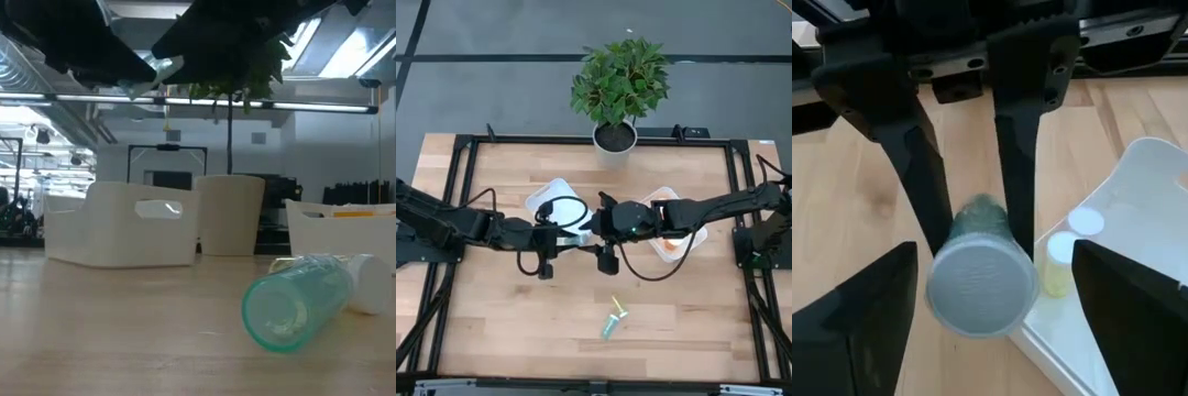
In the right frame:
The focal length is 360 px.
Q1. i need the depth for the white cap at pixel (980,283)
Tell me briefly.
A1. Its depth is about 0.089 m.

Q2. Work out how far the yellow-green bottle at pixel (1058,269) is from the white cap at pixel (980,283). Tell me briefly.
A2. I'd say 0.186 m.

Q3. what depth is the point at (960,308) at
Tell me briefly.
A3. 0.092 m, roughly.

Q4. depth of the point at (932,178)
Tell me briefly.
A4. Maybe 0.119 m.

Q5. What is the true 3D distance from the point at (911,58) to the point at (1024,87)? Tell me briefly.
A5. Around 0.047 m.

Q6. How far is the point at (932,178) to the point at (960,308)? Tell me briefly.
A6. Roughly 0.046 m.

Q7. What's the 3D distance the point at (943,365) to the point at (909,362)? Tell me briefly.
A7. roughly 0.026 m

Q8. What's the distance to the yellow-green bottle at pixel (1058,269) from the camera position? Tell me briefly.
A8. That's 0.265 m.

